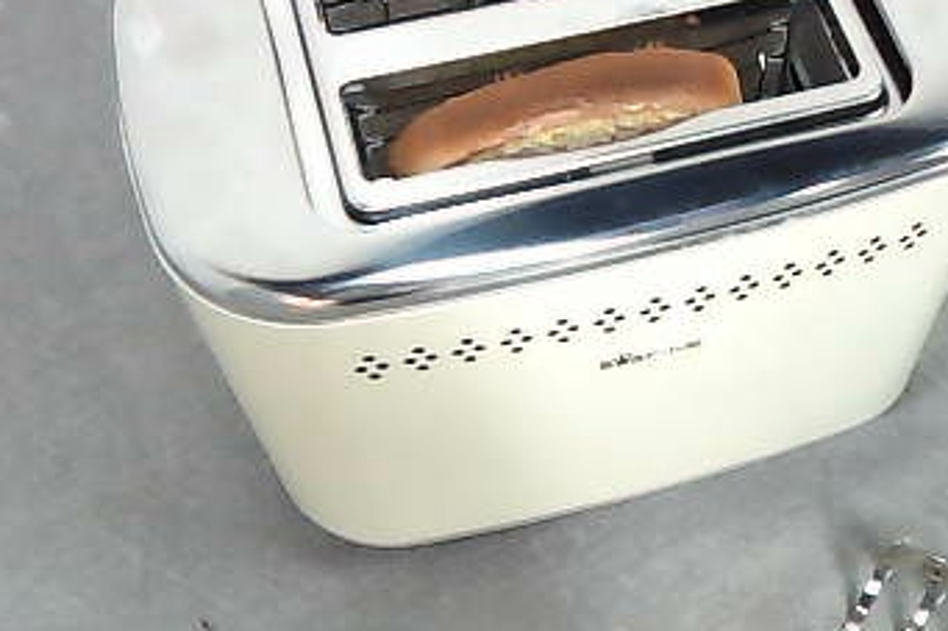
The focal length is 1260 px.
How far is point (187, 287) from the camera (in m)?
0.32
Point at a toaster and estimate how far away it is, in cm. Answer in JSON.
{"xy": [504, 340], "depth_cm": 34.1}
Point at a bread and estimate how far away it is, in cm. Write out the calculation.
Position in the image: (615, 95)
Opposite edges: (395, 139), (735, 71)
Size in the image = sqrt((735 - 395)^2 + (139 - 71)^2) = 347 px
True size: about 9.4 cm
Depth = focal length * true size / size in the image = 1260 * 9.4 / 347 = 34.1 cm
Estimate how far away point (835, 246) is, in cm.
34.7
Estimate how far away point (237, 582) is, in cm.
47.0
